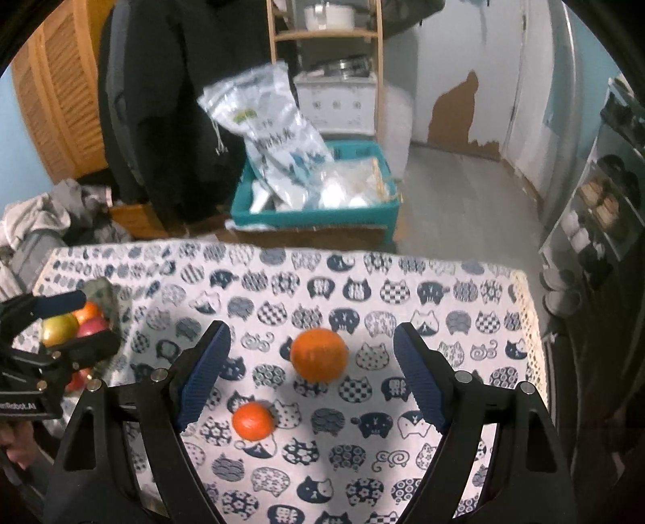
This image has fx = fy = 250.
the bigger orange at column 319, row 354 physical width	65 mm.
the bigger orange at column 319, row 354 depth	252 mm.
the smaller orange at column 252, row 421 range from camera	216 mm.
